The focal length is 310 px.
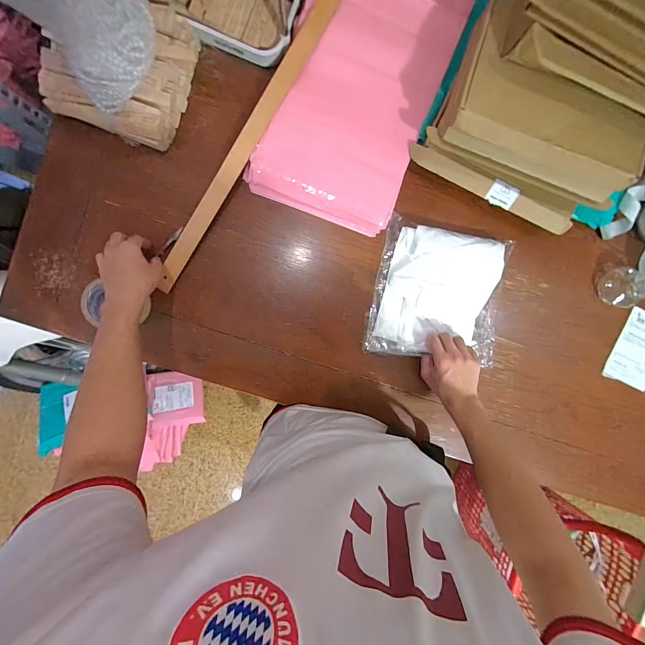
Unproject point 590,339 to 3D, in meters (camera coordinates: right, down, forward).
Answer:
(0.555, 0.035, 0.625)

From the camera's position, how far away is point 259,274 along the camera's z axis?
2.026 ft

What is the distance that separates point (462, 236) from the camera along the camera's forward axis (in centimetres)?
58.0

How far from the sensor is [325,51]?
538 millimetres

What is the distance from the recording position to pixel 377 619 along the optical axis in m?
0.197

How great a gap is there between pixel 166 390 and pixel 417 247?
1137 millimetres

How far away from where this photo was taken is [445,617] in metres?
0.211

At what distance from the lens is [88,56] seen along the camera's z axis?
451mm

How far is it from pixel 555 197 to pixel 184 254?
68.6 cm

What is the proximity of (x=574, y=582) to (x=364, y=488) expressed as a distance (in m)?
0.255

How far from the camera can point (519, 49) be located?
0.419 meters

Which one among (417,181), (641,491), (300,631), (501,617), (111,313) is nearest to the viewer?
(300,631)

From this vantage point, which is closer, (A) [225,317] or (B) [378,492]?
(B) [378,492]

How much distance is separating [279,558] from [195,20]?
79.4 centimetres

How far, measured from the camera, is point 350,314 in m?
0.614

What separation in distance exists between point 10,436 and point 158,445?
73.6 centimetres

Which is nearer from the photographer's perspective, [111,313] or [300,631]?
[300,631]

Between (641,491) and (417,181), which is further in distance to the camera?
(641,491)

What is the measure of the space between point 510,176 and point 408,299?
27.9 centimetres

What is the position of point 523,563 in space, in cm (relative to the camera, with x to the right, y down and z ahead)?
(24.7, 29.6, 37.7)

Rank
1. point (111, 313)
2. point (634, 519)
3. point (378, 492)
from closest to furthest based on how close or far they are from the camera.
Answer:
point (378, 492) < point (111, 313) < point (634, 519)

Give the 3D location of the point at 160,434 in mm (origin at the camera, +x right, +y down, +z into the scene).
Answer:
(-629, 435, 1244)

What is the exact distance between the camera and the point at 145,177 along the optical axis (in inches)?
23.77
